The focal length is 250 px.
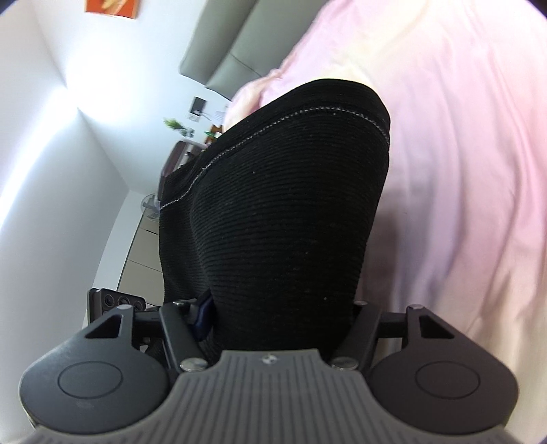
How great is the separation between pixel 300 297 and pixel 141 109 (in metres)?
2.246

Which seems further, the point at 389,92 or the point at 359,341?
the point at 389,92

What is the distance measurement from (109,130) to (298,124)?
8.884 ft

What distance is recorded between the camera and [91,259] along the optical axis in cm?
267.8

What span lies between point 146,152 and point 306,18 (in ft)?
7.127

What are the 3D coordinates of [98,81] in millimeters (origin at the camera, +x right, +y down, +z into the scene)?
(-1407, -1197, 1402)

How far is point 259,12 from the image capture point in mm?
772

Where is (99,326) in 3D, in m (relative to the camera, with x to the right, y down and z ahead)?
(-0.060, 0.032, 0.068)

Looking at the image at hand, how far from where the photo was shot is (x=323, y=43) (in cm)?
49.1

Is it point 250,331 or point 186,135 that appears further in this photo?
point 186,135

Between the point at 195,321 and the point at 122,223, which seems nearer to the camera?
the point at 195,321

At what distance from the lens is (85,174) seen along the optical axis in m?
2.185

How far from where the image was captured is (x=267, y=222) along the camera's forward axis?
9.2 cm

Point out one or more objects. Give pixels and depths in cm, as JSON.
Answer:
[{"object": "sheet", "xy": [461, 153], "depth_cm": 16.1}, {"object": "grey headboard", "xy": [236, 44], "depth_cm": 97.5}, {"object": "pants", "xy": [283, 212], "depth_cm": 9.0}]

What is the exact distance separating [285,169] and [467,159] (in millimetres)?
164

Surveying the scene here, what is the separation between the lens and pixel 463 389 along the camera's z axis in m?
0.040

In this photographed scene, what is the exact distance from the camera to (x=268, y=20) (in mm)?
783

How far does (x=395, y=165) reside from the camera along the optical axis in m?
0.225
